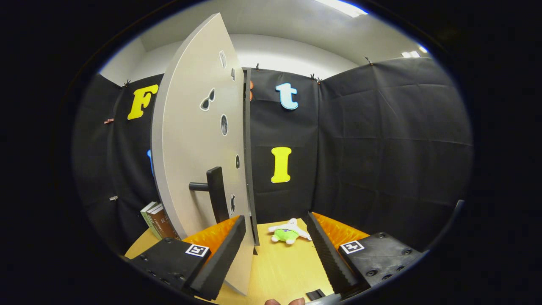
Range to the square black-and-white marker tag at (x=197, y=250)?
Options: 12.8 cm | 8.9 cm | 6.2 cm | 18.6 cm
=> 6.2 cm
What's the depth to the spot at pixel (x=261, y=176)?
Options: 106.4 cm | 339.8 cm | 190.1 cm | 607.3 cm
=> 106.4 cm
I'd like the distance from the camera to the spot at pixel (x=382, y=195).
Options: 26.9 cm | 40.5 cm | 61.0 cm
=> 61.0 cm
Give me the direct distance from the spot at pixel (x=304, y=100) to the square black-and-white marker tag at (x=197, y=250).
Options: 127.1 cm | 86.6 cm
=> 127.1 cm
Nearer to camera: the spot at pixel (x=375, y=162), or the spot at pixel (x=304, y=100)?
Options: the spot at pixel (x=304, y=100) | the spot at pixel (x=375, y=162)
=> the spot at pixel (x=375, y=162)
